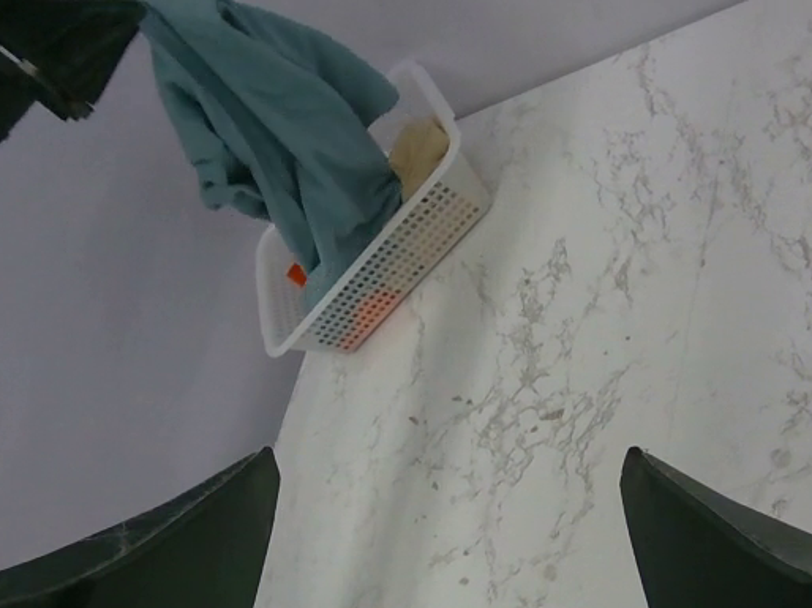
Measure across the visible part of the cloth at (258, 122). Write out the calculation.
Physical span ≈ 19.1 cm
Edges: (199, 183), (337, 44)
Apparent span = √((337 − 199)² + (183 − 44)²) = 196 px
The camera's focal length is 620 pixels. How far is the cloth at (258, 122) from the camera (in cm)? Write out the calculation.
Distance = focal length × physical span / apparent span = 620 × 19.1 / 196 = 60.4 cm
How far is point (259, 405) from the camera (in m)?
0.918
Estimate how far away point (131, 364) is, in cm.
79.9
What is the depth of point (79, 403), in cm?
76.0
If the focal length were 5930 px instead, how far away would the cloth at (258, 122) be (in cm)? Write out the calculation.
Distance = focal length × physical span / apparent span = 5930 × 19.1 / 196 = 577.9 cm
